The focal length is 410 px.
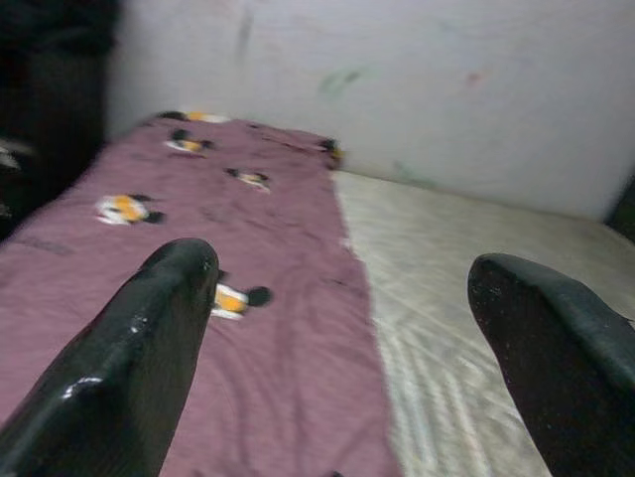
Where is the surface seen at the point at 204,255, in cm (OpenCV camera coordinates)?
(-2.7, 0.4, 9.4)

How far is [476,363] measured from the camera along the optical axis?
67.7cm

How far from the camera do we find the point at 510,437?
558mm

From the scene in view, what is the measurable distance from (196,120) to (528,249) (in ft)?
3.426

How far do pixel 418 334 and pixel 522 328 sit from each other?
658mm

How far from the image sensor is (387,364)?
62.6cm

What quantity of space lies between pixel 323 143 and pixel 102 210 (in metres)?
0.715

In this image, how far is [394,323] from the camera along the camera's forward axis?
0.717 m

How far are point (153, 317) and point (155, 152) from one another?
106.1 cm

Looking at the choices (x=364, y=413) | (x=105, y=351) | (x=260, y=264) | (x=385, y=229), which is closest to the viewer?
(x=105, y=351)

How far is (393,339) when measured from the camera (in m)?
0.679

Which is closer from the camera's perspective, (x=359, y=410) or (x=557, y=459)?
(x=557, y=459)

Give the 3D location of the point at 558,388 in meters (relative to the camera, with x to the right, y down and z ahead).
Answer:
(0.040, 0.025, 0.068)

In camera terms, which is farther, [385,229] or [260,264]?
[385,229]

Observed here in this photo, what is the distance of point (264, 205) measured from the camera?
94.2 cm

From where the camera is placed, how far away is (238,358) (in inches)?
21.32

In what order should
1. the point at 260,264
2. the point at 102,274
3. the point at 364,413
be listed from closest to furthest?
1. the point at 364,413
2. the point at 102,274
3. the point at 260,264

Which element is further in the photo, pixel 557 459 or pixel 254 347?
pixel 254 347

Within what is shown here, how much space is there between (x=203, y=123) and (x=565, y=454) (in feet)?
4.101

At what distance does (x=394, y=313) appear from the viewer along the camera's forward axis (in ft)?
2.430

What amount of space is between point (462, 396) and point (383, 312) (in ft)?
0.635

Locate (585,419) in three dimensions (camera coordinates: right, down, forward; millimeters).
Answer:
(41, 28, 62)

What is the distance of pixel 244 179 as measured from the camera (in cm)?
101.7
